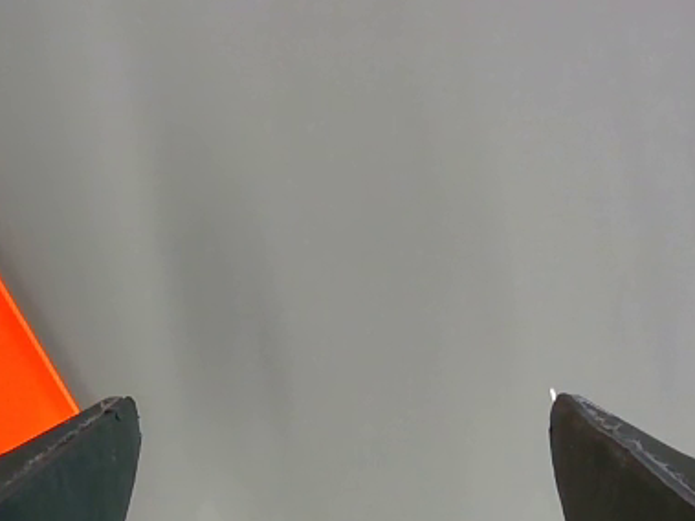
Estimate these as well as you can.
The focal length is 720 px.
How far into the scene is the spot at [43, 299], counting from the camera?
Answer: 0.286 m.
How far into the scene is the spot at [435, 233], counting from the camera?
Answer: 0.360 m.
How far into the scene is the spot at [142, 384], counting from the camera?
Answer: 0.297 m.
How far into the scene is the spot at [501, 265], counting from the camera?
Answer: 0.373 m.
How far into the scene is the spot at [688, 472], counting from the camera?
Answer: 0.097 m.
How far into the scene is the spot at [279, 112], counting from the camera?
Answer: 0.335 m.
